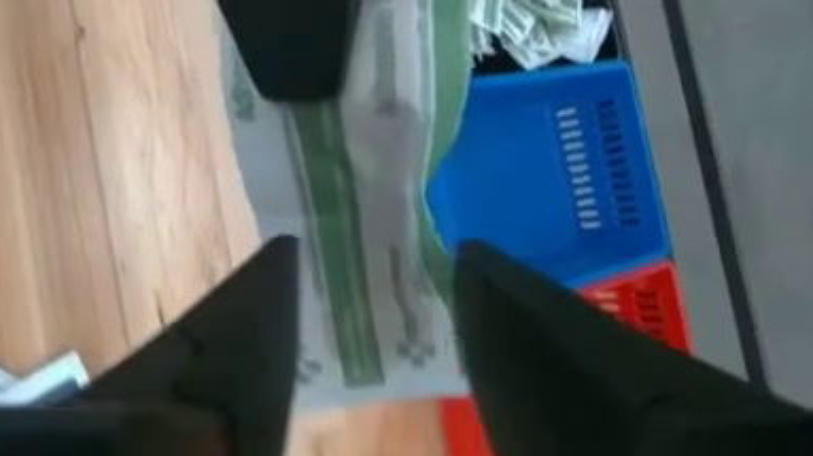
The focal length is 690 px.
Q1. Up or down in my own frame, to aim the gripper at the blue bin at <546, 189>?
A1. Down.

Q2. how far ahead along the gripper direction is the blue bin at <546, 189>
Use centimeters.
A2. 29.3 cm.

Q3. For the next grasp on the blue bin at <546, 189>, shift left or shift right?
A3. Right.

